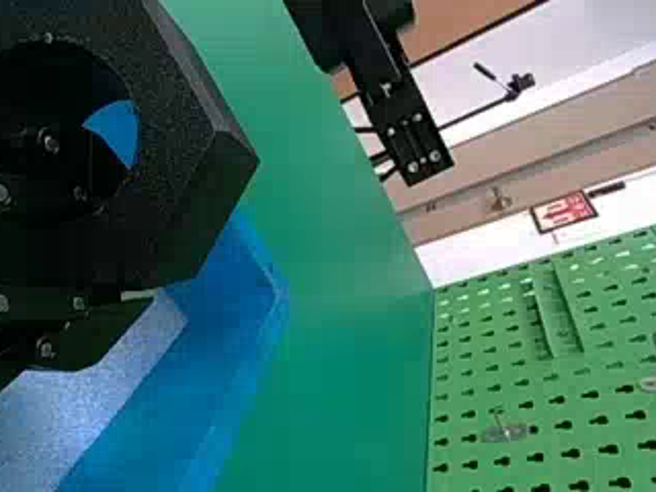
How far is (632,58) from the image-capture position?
6.893ft

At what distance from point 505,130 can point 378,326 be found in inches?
68.95

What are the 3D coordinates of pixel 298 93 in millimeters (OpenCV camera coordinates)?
(-56, -286, 833)

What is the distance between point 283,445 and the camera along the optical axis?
1.463ft

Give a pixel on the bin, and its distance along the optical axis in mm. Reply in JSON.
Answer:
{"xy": [249, 329], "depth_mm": 300}

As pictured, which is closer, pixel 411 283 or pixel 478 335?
pixel 478 335

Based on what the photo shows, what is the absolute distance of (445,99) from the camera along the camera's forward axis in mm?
2602

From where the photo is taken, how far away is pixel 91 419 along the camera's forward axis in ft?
0.887

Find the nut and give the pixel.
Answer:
(191,154)

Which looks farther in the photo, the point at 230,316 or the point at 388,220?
the point at 388,220

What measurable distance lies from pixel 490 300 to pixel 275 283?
801 mm

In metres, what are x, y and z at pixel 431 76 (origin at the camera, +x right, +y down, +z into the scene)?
(0.602, -0.985, 2.572)

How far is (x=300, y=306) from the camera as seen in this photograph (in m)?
0.566

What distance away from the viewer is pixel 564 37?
7.242 feet

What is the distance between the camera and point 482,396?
79.4 centimetres

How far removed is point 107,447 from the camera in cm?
25.6

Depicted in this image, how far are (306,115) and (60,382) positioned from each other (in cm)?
66.3

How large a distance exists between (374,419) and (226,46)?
576 mm

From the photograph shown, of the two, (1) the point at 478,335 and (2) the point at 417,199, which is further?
(2) the point at 417,199
